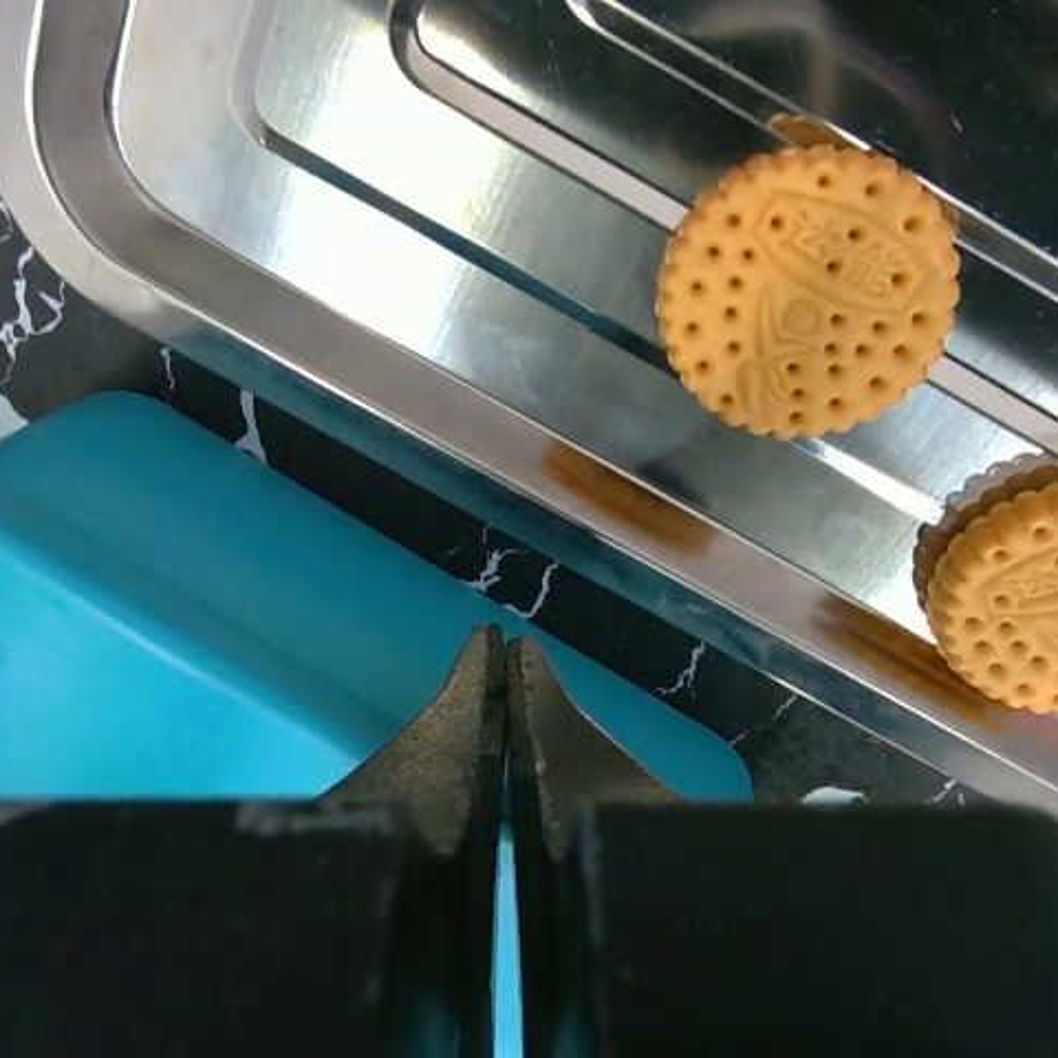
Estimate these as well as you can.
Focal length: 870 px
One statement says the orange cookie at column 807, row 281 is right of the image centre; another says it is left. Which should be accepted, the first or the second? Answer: the first
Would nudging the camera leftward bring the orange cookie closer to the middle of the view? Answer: no
